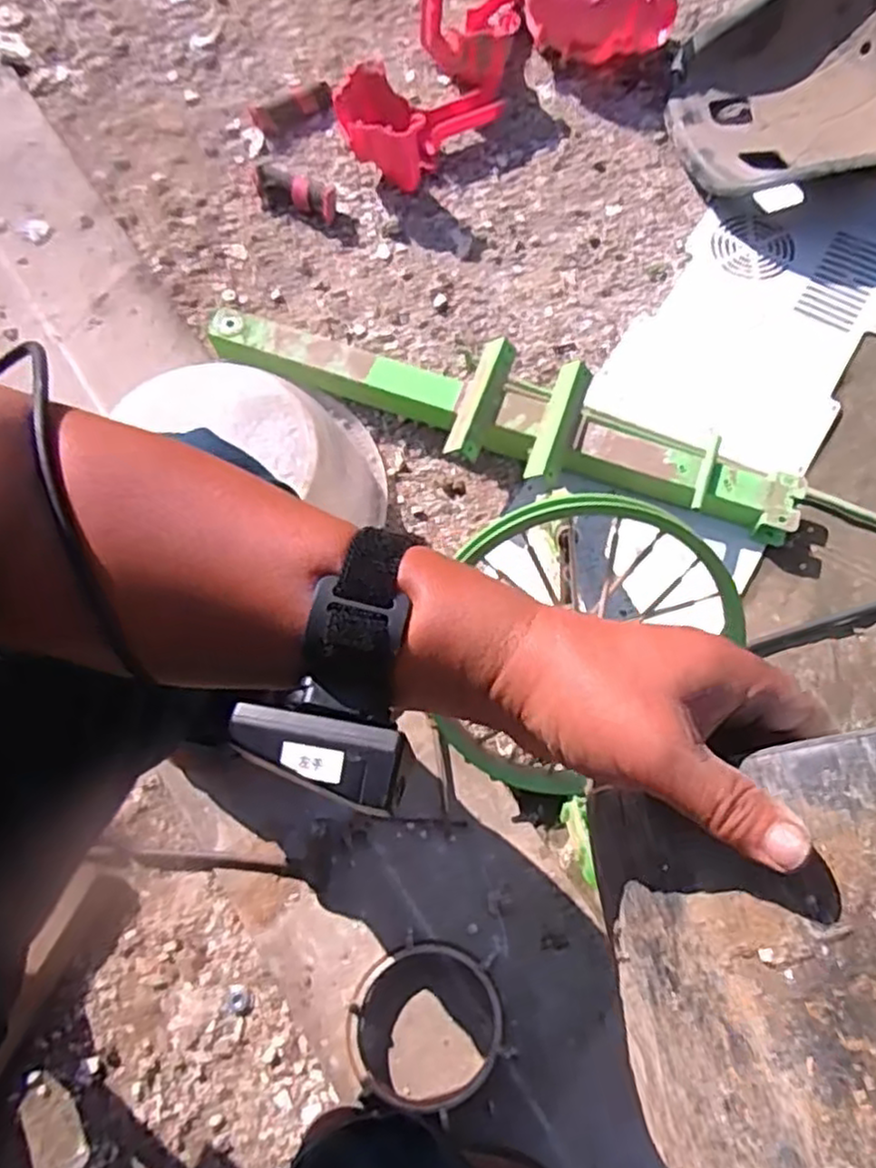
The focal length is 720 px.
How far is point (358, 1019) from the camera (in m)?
0.67
